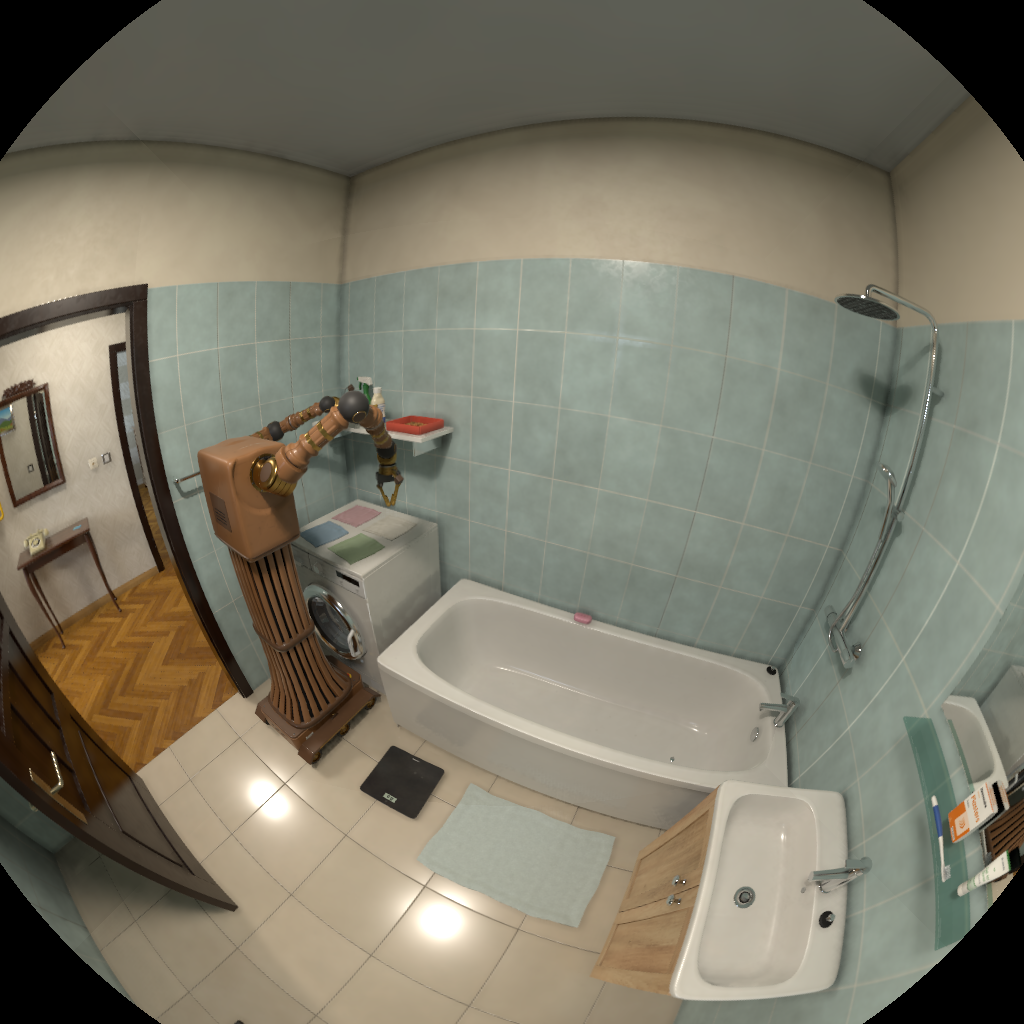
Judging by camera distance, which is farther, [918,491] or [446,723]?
[446,723]

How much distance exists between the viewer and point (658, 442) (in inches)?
51.27

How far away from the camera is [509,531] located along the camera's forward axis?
5.714 feet

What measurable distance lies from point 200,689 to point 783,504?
10.275 ft

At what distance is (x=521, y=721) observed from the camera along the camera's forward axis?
1187mm

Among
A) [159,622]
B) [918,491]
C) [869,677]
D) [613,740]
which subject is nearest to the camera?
[918,491]

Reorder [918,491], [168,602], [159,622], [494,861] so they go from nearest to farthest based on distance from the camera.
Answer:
[918,491] < [494,861] < [159,622] < [168,602]

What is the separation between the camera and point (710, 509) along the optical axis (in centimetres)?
130.0

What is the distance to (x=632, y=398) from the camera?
4.214 feet

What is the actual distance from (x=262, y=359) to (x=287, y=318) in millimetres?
244

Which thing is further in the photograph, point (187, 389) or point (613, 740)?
point (613, 740)

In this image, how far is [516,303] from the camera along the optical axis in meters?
1.324

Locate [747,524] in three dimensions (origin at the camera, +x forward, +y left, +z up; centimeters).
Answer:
(124.9, -91.0, -4.8)

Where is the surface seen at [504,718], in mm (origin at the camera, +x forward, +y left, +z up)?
(1196, 27, -736)

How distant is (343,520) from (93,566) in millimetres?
2739

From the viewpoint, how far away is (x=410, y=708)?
144.9 cm

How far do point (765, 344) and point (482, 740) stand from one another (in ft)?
5.962

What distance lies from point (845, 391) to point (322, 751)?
8.886 feet

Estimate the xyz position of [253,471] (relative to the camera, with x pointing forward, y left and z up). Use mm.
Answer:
(958, 796, 125)

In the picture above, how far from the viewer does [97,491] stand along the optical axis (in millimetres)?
1709

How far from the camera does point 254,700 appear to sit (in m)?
1.585

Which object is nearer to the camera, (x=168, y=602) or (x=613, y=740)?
(x=613, y=740)

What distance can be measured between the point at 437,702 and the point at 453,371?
1387 millimetres
